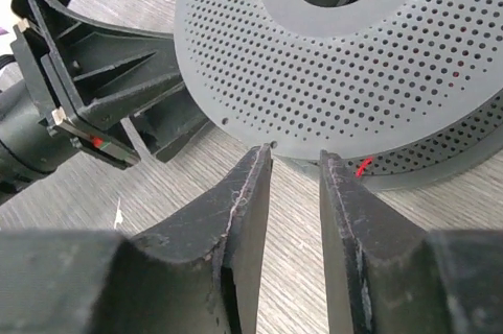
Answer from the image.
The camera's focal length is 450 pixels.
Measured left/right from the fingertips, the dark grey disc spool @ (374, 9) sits 35 millimetres to the right.
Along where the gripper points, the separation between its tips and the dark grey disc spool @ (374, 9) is 81 millimetres.
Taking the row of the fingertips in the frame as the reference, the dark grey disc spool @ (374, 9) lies above it.
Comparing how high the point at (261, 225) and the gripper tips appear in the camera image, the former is lower.
